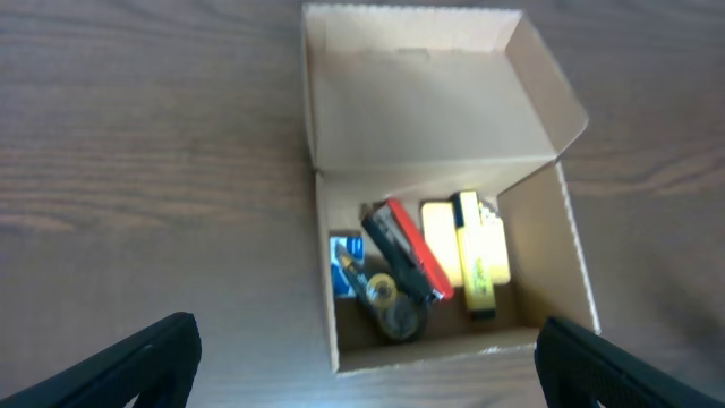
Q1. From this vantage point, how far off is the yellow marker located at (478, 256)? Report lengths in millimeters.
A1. Roughly 332 mm.

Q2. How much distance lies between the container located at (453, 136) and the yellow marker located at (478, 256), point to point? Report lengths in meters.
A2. Roughly 0.115 m.

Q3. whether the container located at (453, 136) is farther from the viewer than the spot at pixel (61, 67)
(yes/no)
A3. No.

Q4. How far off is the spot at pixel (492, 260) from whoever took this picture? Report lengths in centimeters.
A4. Roughly 34.0 cm.

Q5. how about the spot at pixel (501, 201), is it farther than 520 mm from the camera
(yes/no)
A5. No.

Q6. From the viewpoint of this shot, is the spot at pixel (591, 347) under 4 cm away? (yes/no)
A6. No.

